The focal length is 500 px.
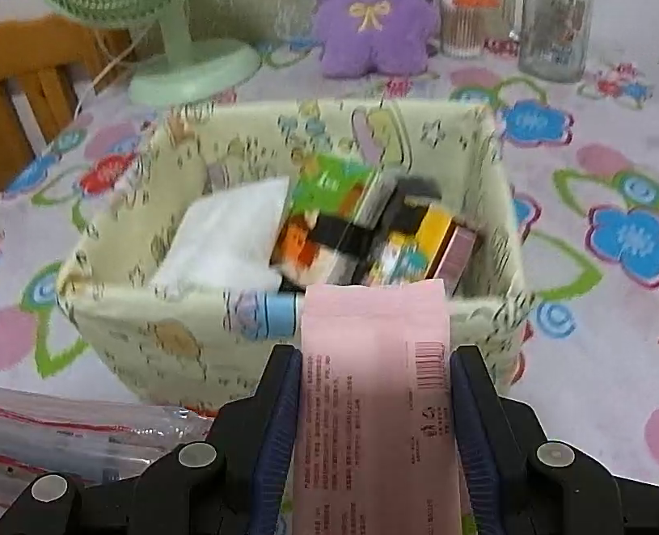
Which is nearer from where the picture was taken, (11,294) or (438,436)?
(438,436)

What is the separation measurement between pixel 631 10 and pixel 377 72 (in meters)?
0.38

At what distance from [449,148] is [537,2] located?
29.7 centimetres

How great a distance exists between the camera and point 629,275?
28.3 centimetres

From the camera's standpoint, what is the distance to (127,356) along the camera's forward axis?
0.697ft

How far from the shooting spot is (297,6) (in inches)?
23.73

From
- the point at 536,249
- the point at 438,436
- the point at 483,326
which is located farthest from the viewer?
the point at 536,249

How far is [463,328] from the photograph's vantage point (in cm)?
16.7

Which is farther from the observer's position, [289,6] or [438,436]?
[289,6]

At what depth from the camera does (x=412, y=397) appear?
114mm

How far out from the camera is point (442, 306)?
0.422 feet

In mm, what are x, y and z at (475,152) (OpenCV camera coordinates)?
(81, -64, 262)

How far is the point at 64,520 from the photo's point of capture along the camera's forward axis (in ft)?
0.21

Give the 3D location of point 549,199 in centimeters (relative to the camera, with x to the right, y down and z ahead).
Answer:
(16.3, -5.0, 34.4)

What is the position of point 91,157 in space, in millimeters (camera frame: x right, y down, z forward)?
(-253, -111, 474)

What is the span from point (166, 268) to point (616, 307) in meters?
0.26

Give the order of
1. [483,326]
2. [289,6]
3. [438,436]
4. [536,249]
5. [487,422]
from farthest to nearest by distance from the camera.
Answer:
[289,6] > [536,249] > [483,326] > [438,436] > [487,422]

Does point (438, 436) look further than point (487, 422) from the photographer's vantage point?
Yes

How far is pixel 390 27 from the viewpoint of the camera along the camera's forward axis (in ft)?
1.57

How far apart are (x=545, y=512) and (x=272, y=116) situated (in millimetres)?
262

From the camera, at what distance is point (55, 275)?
34.9cm

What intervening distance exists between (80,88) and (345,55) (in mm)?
500
